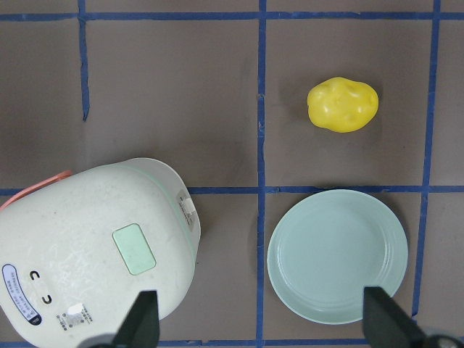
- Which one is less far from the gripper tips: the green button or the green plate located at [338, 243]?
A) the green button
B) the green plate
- A)
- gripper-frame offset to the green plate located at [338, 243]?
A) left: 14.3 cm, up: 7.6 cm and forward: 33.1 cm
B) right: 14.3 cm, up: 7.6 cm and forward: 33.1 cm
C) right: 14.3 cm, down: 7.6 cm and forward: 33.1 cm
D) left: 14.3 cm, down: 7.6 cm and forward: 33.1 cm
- C)
